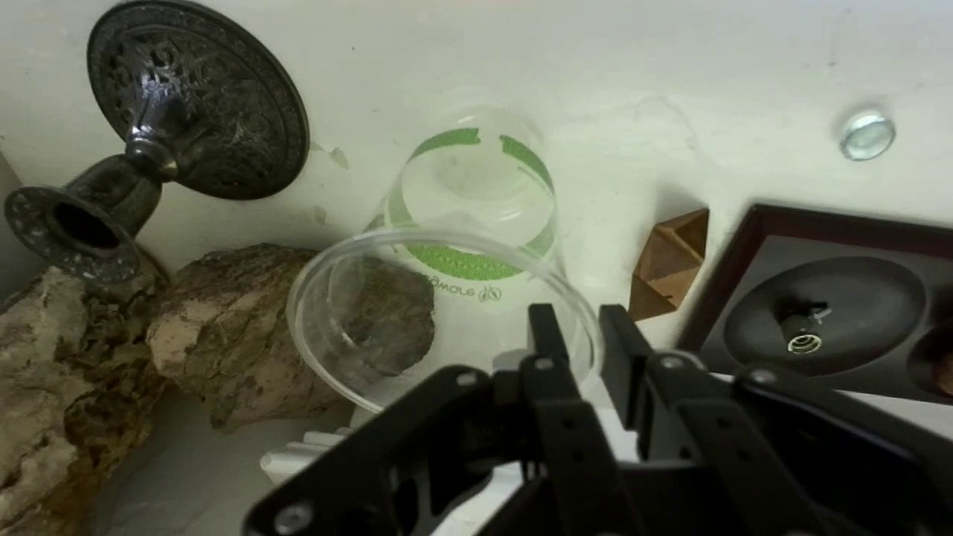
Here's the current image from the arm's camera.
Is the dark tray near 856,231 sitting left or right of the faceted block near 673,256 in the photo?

Right.

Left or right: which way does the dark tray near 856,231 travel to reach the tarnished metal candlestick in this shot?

Left.

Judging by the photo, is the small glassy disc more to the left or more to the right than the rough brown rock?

Right.

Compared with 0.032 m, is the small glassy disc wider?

No.

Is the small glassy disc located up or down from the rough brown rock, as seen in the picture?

Up.

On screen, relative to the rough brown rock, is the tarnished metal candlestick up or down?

Up.

